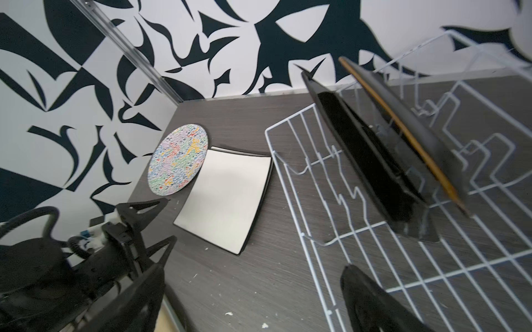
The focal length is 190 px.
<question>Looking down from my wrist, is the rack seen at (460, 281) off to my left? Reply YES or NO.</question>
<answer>NO</answer>
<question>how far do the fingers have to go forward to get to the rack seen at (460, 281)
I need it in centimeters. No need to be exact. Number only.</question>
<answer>10</answer>
